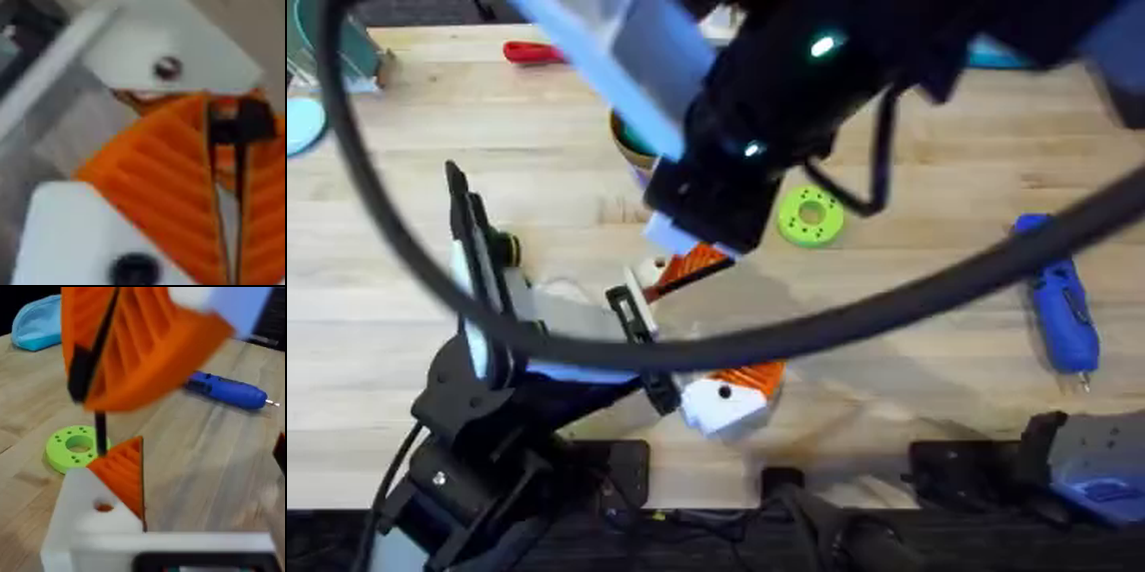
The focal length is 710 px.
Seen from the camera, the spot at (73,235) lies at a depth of 15.2 centimetres.
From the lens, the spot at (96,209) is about 15.7 centimetres away.
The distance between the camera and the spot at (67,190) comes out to 16.3 centimetres.
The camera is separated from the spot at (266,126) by 17.8 centimetres.
